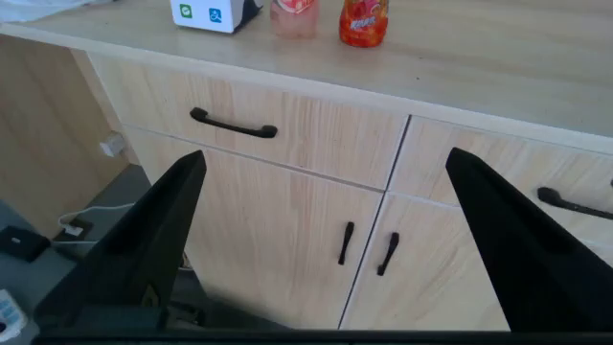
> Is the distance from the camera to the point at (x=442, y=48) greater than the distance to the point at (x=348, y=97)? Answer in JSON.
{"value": true}
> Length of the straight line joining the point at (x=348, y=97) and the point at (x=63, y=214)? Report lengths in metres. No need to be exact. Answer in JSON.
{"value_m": 1.43}
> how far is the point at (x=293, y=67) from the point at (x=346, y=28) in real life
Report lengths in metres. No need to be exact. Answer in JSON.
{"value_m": 0.09}
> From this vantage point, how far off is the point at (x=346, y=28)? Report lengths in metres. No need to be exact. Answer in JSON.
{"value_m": 0.40}
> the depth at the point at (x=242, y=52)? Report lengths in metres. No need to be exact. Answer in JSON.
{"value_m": 0.40}
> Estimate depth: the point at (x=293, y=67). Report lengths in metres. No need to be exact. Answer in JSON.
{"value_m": 0.38}
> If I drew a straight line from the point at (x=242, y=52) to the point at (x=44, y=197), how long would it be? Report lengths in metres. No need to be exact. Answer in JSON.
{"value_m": 1.24}
